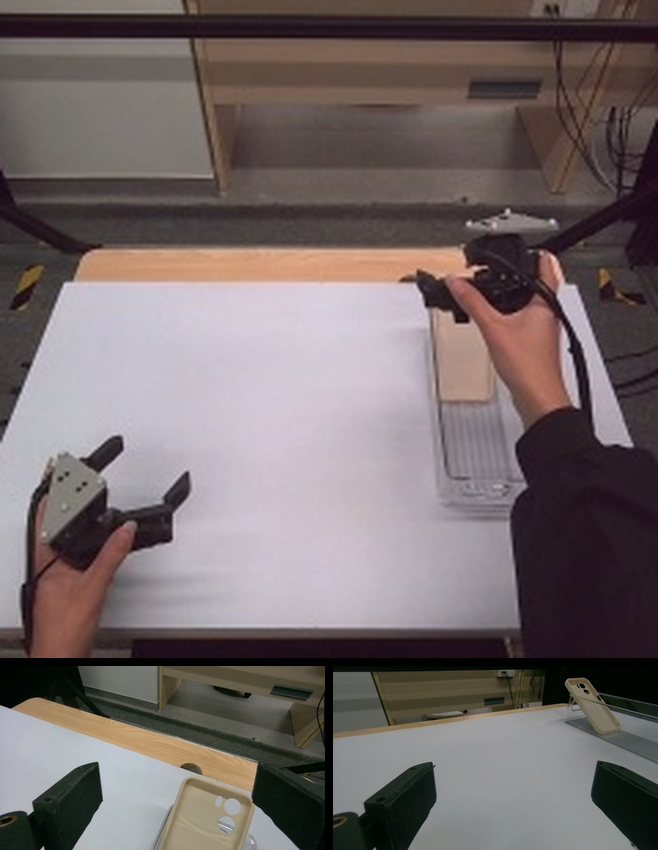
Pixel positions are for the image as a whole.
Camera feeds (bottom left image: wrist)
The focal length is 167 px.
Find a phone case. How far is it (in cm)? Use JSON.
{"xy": [206, 816], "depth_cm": 19.0}
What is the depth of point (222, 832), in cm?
18.3
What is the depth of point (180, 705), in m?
1.64
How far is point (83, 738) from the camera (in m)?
0.38
